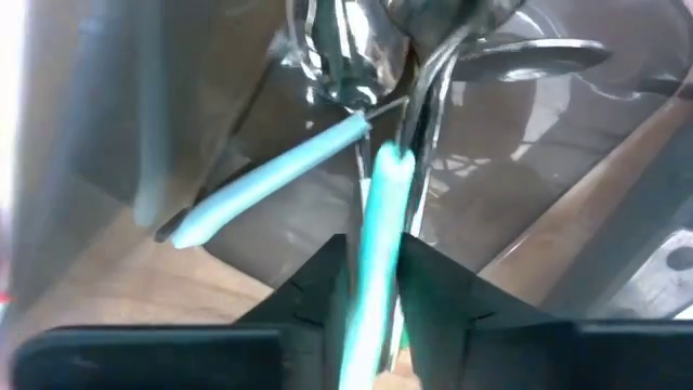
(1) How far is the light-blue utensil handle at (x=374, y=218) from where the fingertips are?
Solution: 0.017 m
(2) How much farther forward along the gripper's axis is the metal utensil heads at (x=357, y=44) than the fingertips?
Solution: 0.013 m
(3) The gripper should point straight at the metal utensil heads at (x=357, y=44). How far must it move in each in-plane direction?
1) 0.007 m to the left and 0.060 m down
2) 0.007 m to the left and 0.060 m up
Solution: 2)
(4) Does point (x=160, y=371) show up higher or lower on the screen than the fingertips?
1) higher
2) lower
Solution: 2)
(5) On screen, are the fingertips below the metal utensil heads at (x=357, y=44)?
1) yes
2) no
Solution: 1)
